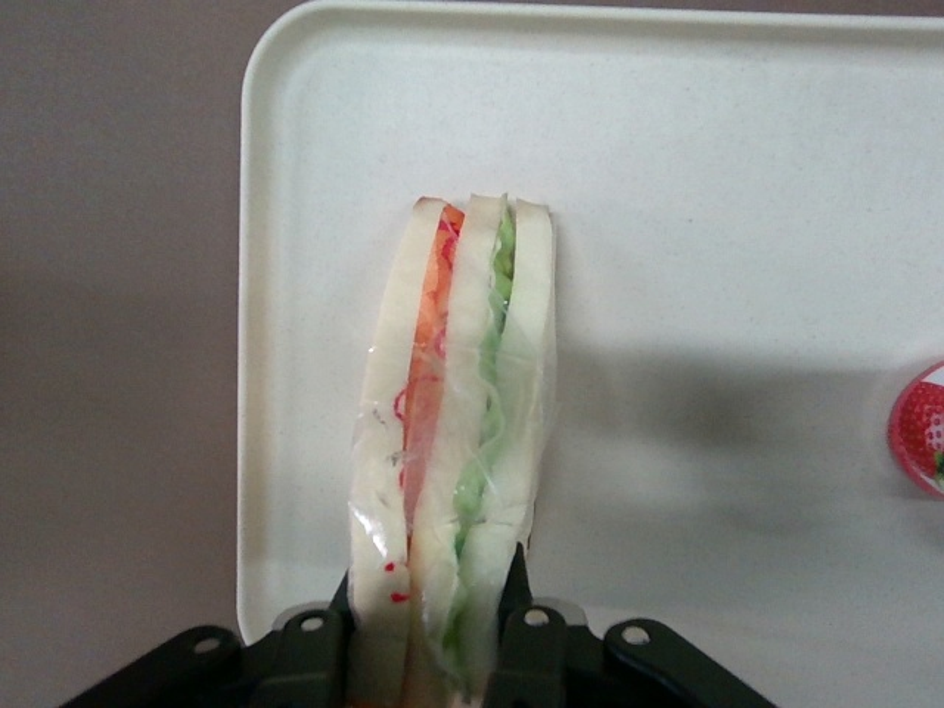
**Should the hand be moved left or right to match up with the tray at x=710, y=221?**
right

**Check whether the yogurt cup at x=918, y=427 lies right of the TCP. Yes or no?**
yes

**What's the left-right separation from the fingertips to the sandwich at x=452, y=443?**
right by 0.6 cm

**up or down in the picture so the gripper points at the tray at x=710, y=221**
up

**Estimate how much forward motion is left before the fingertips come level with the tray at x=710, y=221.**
3.9 cm

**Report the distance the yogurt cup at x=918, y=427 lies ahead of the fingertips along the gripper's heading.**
1.5 cm

